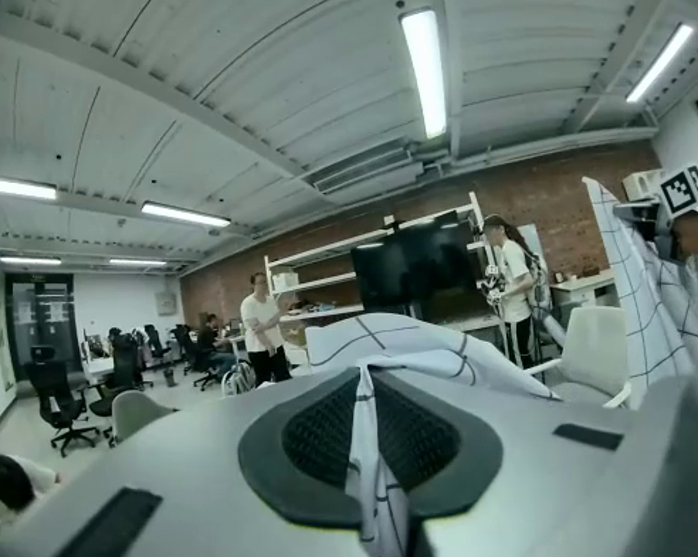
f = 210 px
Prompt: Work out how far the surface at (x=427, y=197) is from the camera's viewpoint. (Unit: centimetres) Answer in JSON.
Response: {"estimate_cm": 274.9}

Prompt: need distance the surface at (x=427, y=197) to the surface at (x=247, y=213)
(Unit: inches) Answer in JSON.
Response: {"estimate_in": 112.6}

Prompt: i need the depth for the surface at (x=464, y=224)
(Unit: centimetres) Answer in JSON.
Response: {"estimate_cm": 251.9}

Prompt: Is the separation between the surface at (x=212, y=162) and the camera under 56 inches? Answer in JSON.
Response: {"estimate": false}

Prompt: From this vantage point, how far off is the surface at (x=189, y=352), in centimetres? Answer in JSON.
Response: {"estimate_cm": 329.5}

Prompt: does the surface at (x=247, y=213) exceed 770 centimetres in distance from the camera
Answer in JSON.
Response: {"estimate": false}

